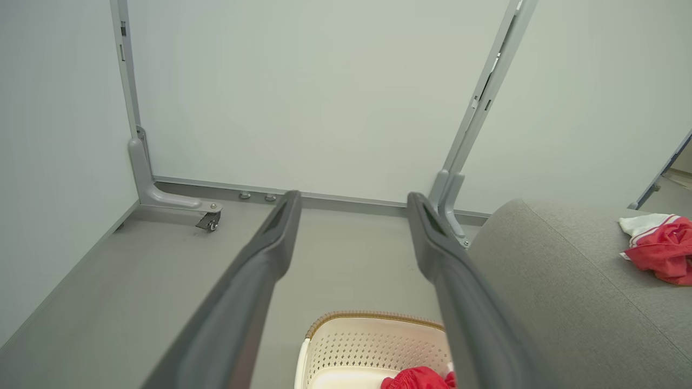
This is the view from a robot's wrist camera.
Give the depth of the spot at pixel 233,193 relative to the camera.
about 92.7cm
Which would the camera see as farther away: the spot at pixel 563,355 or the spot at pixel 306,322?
the spot at pixel 306,322
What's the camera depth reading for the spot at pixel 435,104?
about 81.7cm
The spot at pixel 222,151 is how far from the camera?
about 80.6cm
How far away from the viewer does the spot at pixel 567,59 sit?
about 78.3cm
